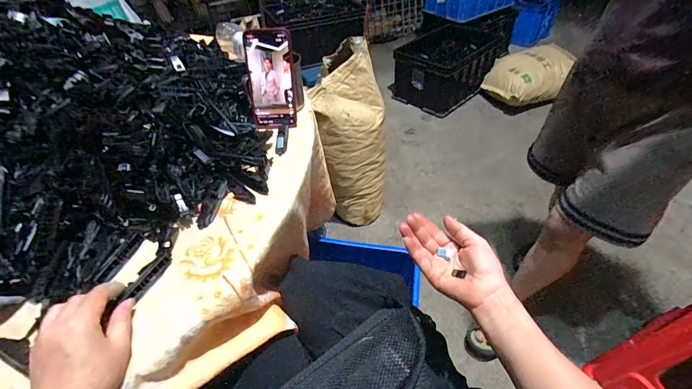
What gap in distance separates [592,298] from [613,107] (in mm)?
800

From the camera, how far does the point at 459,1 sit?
2.025 metres

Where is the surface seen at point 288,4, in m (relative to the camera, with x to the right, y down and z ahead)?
(-0.345, -1.139, 2.052)

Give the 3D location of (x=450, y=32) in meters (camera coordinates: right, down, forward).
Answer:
(0.606, -0.943, 1.985)

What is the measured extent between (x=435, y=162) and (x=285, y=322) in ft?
4.561

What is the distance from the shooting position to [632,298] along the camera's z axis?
1196 mm

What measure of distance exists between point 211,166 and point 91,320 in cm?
24.3

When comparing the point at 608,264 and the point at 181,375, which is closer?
the point at 181,375

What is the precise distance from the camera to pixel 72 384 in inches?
10.87

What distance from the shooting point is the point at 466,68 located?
190.2cm

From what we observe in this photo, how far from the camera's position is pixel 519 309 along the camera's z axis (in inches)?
14.90

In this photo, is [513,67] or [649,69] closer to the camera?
[649,69]

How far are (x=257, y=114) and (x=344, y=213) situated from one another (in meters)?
0.847

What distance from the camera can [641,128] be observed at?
63.9cm

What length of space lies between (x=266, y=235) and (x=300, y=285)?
0.129 meters

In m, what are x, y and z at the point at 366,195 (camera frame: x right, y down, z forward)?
(0.081, 0.004, 1.371)

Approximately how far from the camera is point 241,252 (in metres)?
0.422

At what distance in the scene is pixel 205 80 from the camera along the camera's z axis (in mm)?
599

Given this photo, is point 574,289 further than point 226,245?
Yes

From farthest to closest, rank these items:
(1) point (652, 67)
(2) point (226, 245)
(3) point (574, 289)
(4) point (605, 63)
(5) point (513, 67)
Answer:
(5) point (513, 67) > (3) point (574, 289) > (4) point (605, 63) > (1) point (652, 67) > (2) point (226, 245)

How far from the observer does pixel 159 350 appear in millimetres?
337

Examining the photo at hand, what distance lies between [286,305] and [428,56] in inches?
70.88

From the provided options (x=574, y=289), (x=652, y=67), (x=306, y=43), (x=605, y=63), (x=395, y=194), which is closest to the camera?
(x=652, y=67)
